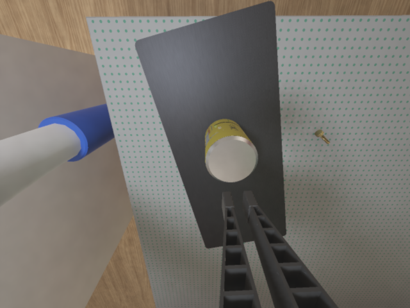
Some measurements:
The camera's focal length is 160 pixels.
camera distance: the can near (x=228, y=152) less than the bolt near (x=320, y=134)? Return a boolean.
True
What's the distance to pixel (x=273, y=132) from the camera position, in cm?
Approx. 32.5 centimetres.
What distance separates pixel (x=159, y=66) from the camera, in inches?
Approx. 10.9 inches.
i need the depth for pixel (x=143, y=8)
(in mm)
Approx. 796 millimetres.
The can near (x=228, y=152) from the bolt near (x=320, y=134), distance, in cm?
Approx. 21.1 centimetres.
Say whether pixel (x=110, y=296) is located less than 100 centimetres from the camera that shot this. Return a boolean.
False
